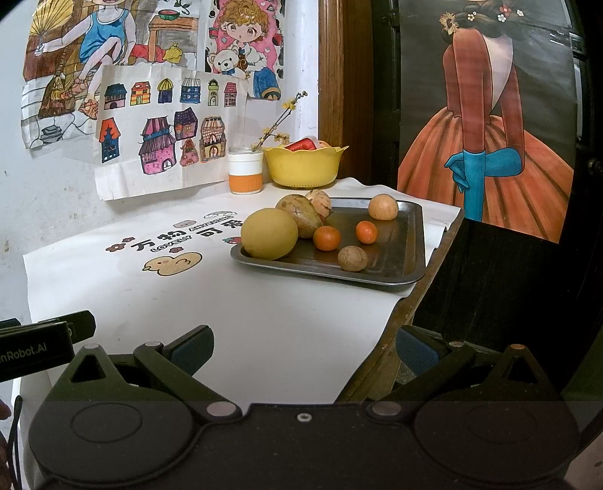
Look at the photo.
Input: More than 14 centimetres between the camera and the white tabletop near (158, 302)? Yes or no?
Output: Yes
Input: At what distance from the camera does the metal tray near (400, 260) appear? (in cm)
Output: ~29.5 centimetres
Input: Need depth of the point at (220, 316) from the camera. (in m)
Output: ~0.215 metres
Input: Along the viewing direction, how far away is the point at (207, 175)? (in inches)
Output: ~23.0 inches
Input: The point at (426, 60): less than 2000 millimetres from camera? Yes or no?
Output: Yes
